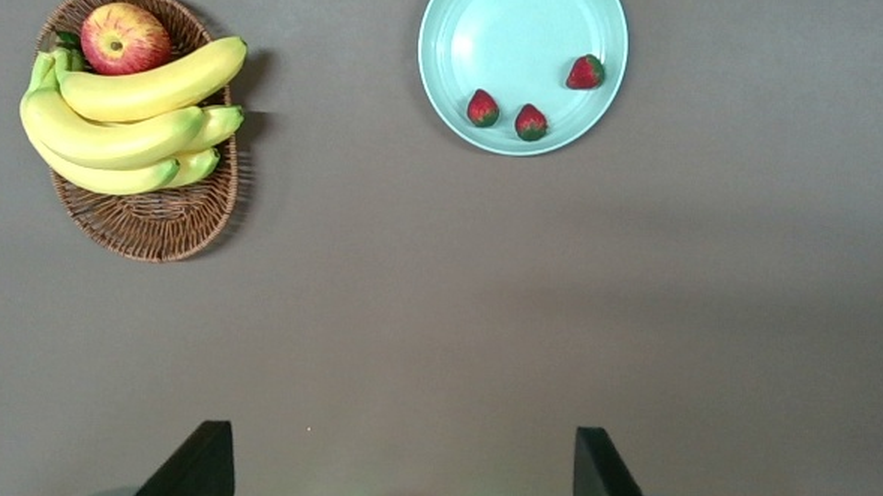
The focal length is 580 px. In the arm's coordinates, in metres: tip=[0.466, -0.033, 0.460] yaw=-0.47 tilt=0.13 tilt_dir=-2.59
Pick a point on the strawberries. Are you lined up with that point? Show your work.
Strawberries: at (531, 122)
Going straight down, the gripper lands at: (460, 213)
Offset right in the picture ≈ 0.071 m
Offset up in the picture ≈ 0.094 m
Picture right, in the arm's axes = (cos(yaw), sin(yaw)) = (cos(-0.47), sin(-0.47)) = (0.892, -0.453)
Picture up, in the arm's axes = (-sin(yaw), cos(yaw)) = (0.453, 0.892)
Move = offset right × picture right + offset up × picture up = 0.071 × (0.892, -0.453) + 0.094 × (0.453, 0.892) = (0.106, 0.052) m
Target = tip + move = (0.466, -0.033) + (0.106, 0.052) = (0.572, 0.019) m
Distance to move = √(0.106² + 0.052²) = 0.118 m
Lined up (within 0.02 m)? 0.118 ≥ 0.02, so no
